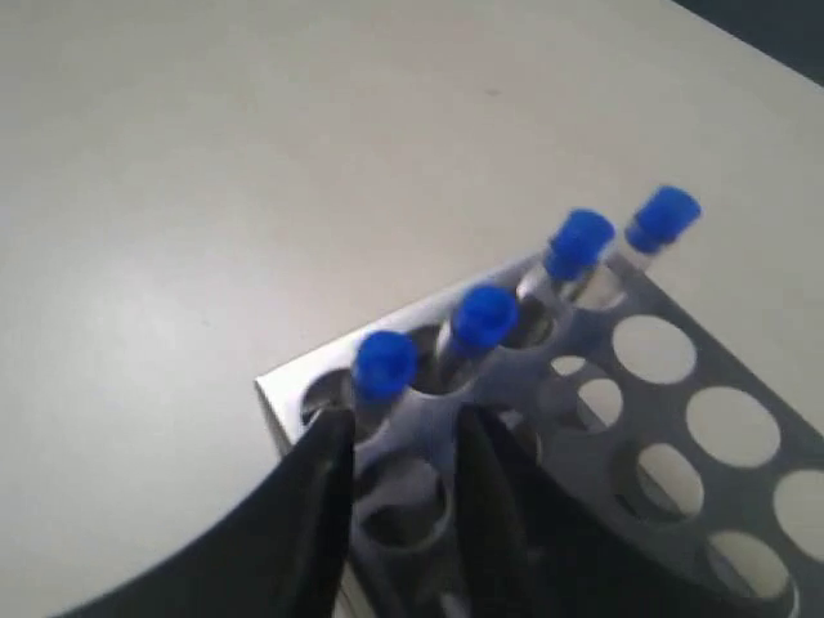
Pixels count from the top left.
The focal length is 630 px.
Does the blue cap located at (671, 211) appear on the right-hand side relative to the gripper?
Yes.
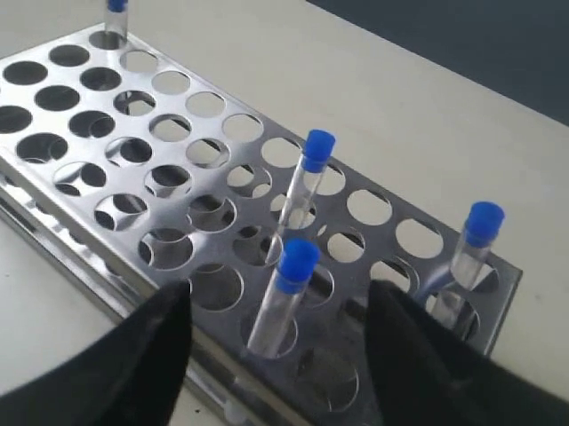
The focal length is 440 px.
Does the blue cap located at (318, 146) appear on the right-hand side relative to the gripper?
Yes.
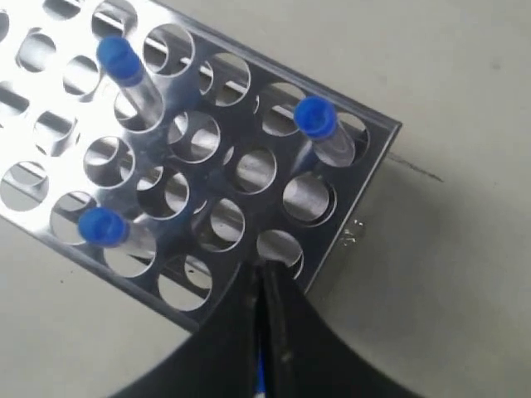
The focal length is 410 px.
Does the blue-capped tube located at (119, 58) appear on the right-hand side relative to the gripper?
No.
